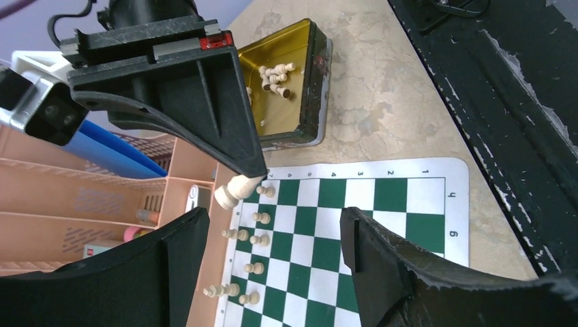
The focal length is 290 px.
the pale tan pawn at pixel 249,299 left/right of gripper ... Left.
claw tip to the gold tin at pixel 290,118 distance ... 31 centimetres.
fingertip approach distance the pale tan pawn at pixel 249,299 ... 5 centimetres.
